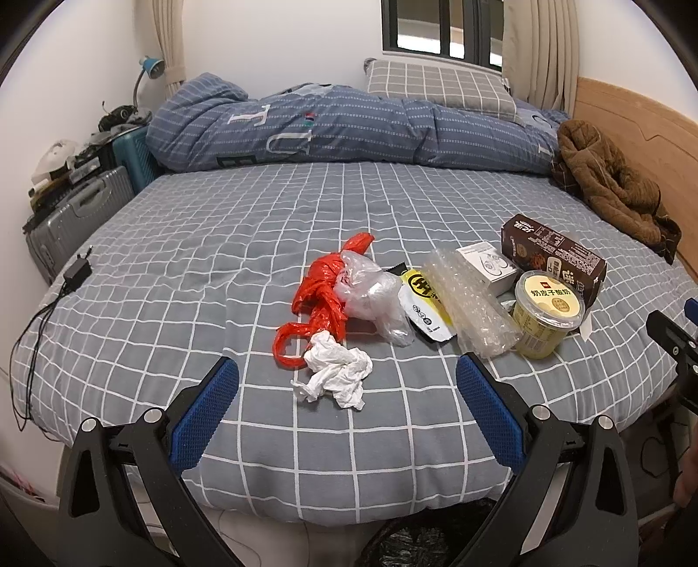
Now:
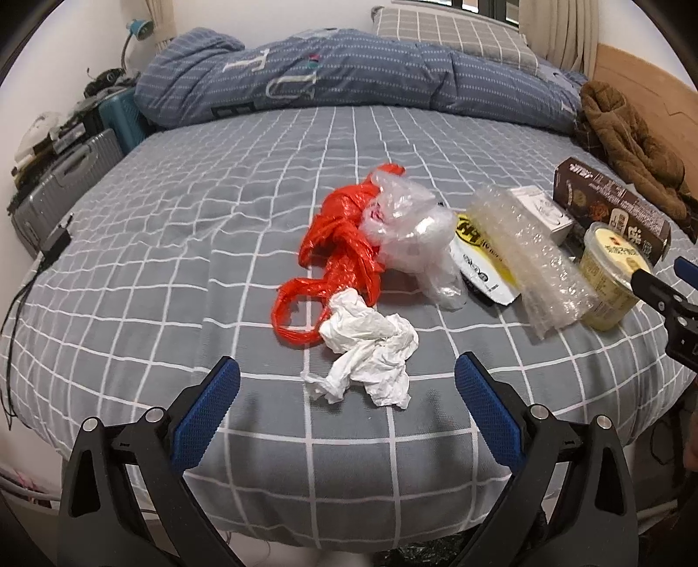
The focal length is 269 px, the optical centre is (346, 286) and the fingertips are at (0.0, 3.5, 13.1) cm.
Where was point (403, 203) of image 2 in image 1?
[359, 275]
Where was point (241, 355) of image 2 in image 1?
[251, 373]
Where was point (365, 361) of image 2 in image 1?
[333, 377]
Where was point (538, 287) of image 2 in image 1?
[466, 328]
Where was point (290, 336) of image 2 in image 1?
[285, 361]
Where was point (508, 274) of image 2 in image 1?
[448, 318]
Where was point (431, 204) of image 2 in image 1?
[379, 274]
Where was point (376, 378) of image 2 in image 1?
[340, 388]
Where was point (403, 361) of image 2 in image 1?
[359, 378]
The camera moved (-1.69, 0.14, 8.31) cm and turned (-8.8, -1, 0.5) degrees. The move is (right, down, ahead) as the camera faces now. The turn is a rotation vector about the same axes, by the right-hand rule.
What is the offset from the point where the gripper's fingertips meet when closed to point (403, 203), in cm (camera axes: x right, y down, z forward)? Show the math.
In image 1: (359, 275)
Lens distortion: small
Corrected for the turn = (359, 275) rotated by (8.8, 1, -0.5) degrees = (364, 233)
Disparity in x = 364 - 403 = -39 px
Pixels from centre = 364 - 346 = 18 px
Depth = (focal length × move right - pixels from centre × move ahead) / disparity = (269 × (-1.69) - 18 × 8.31) / (-39) = (-454.61 - 149.58) / (-39) = -604.19 / (-39) = 15.5 cm
Right of the camera ≈ 3.5 cm
Down from the camera ≈ -5.1 cm
From the fingertips = (right, down, depth) - fingertips = (3.5, -5.1, 15.5) - (0.0, 3.5, 13.1) = (3.5, -8.6, 2.4) cm
Between the fingers? no
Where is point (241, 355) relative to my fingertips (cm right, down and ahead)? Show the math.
In image 1: (251, 373)
Lens distortion: too large to triangulate
Depth by eye ≈ 16.0 cm
Right of the camera ≈ -6.7 cm
Down from the camera ≈ 4.4 cm
From the fingertips = (right, down, depth) - fingertips = (-6.7, 4.4, 16.0) - (0.0, 3.5, 13.1) = (-6.7, 0.9, 2.9) cm
Between the fingers? no
